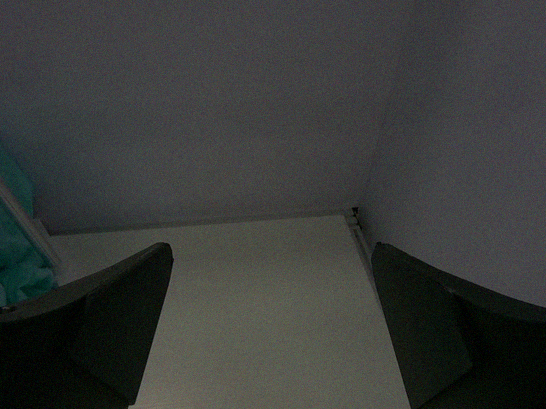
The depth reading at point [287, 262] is 70.9 cm.
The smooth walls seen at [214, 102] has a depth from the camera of 62.3 cm.
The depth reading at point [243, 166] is 72.6 cm.
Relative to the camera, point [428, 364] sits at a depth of 9.4 cm.
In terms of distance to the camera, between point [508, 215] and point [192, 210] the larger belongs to point [192, 210].
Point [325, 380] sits 53.4 cm from the camera.
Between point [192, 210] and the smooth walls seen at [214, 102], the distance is 27.7 cm.
